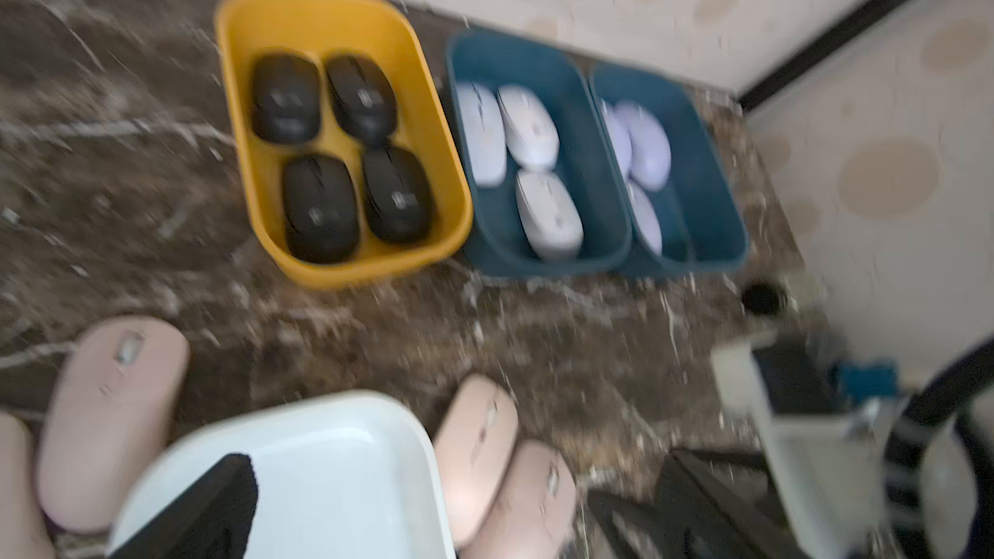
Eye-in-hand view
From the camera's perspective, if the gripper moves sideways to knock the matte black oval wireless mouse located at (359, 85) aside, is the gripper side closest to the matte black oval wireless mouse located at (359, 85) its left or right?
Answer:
left
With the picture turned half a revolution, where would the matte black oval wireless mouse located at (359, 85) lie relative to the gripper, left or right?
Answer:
right
